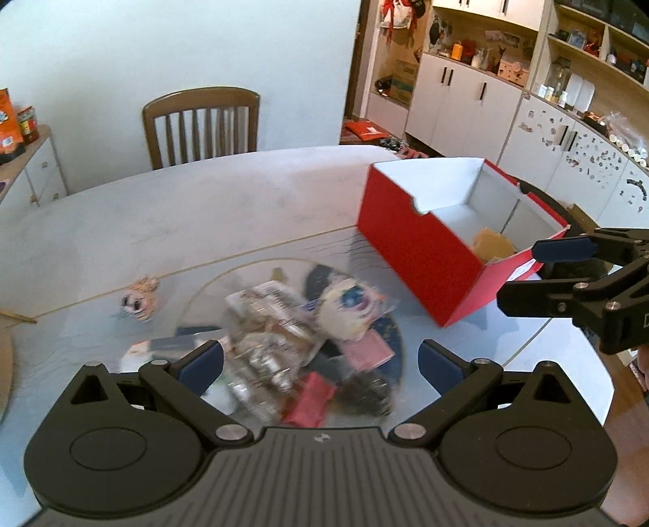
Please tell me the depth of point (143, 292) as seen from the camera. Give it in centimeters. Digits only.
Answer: 29.2
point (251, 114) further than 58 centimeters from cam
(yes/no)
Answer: Yes.
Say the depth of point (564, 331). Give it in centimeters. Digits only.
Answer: 35.2
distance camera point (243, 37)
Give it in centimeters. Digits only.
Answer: 85.7
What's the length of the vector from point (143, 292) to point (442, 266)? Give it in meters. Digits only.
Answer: 0.330
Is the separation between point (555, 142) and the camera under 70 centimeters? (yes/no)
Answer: No.
